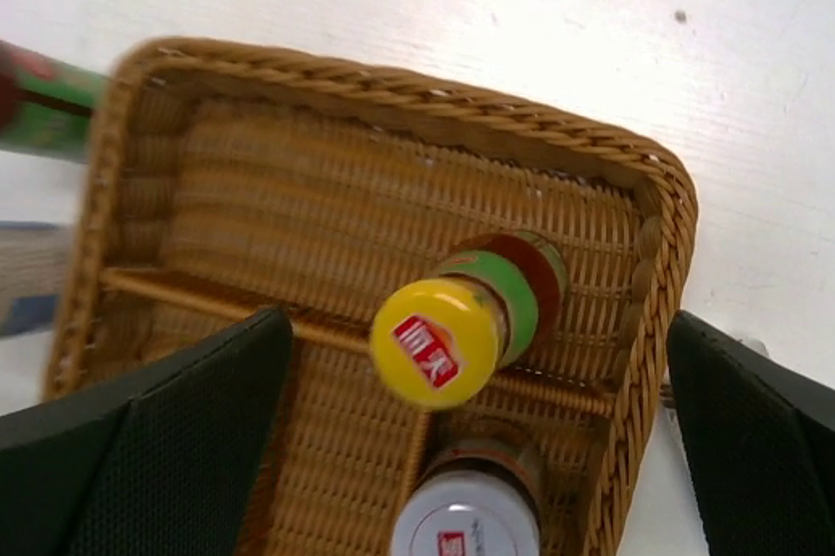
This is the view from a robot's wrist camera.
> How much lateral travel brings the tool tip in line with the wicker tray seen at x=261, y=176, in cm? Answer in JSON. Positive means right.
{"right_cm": -13.2}
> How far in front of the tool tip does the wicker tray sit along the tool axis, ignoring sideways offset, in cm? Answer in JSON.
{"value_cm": 17.7}
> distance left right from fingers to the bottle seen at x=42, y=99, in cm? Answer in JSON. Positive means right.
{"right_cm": -21.6}
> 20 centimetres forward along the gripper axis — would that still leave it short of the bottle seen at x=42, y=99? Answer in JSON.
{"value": false}
